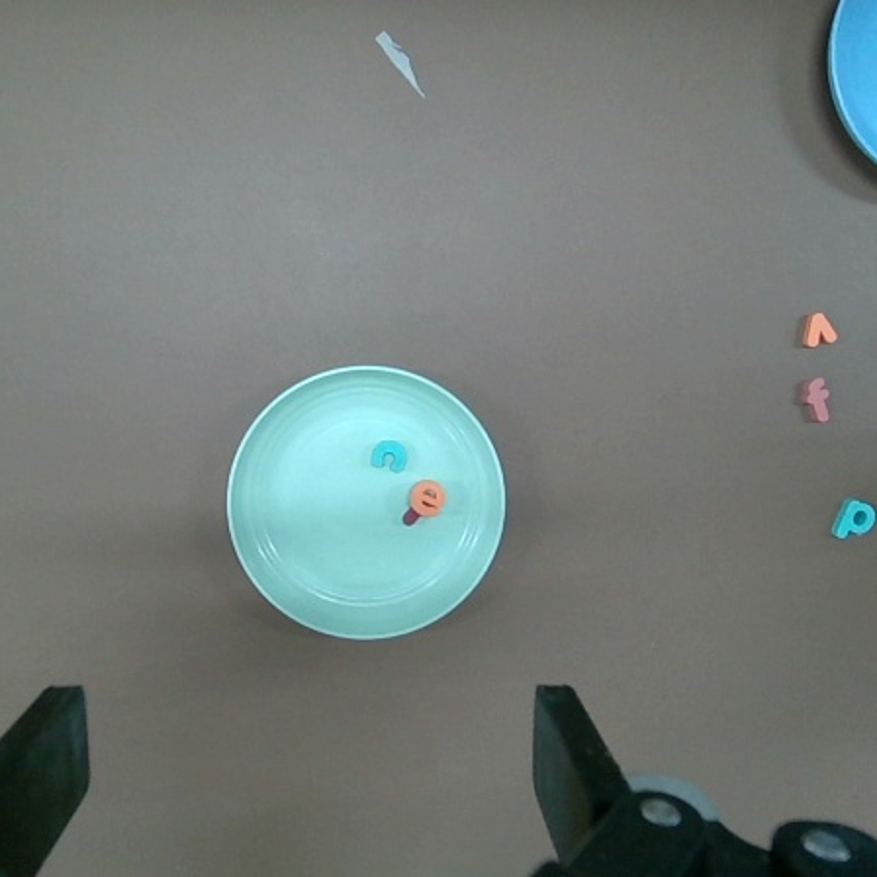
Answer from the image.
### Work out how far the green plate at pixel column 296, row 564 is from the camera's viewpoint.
I'd say 55.7 centimetres.

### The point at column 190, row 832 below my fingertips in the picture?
Yes.

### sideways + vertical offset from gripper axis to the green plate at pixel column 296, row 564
Move 3.7 centimetres to the left and 8.1 centimetres down.

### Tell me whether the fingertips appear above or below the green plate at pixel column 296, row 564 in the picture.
In the picture, the fingertips are below the green plate at pixel column 296, row 564.

